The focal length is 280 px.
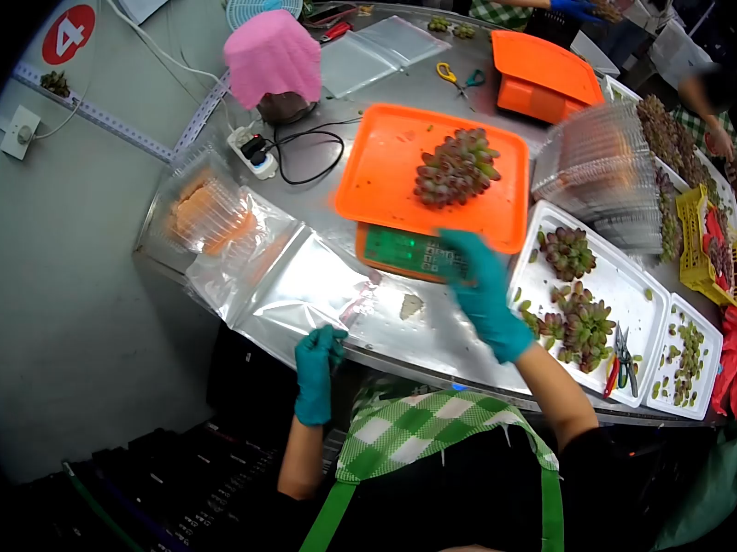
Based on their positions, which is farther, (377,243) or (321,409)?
(377,243)

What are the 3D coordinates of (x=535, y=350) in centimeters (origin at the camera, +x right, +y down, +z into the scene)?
(19.0, 8.5, 27.4)

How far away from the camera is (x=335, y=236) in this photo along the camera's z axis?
544 mm

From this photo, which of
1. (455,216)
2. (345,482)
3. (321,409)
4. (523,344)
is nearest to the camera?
(345,482)

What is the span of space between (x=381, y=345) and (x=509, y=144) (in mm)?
435

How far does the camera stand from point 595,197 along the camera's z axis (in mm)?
364

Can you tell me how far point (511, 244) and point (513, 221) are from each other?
0.130 feet

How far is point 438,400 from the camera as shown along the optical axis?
255mm

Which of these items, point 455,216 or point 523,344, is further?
point 455,216

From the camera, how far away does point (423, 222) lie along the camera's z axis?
1.344 feet

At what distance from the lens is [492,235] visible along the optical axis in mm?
404

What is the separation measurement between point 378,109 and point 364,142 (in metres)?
0.075

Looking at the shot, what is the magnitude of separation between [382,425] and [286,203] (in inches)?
18.73

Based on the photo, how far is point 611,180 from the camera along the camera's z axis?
0.305 meters

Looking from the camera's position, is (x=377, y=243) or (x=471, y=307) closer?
(x=471, y=307)

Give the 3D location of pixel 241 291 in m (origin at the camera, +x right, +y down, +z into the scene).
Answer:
(-0.251, 0.030, 0.516)

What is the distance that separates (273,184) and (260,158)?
0.229 ft

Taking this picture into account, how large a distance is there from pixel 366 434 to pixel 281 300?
1.116 feet

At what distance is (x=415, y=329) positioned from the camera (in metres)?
0.506

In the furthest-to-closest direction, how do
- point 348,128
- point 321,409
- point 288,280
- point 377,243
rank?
point 348,128, point 288,280, point 377,243, point 321,409

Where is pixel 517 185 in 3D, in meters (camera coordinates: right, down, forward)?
(0.245, -0.154, 0.407)

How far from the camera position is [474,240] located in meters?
0.283

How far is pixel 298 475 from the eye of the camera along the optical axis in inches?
13.06
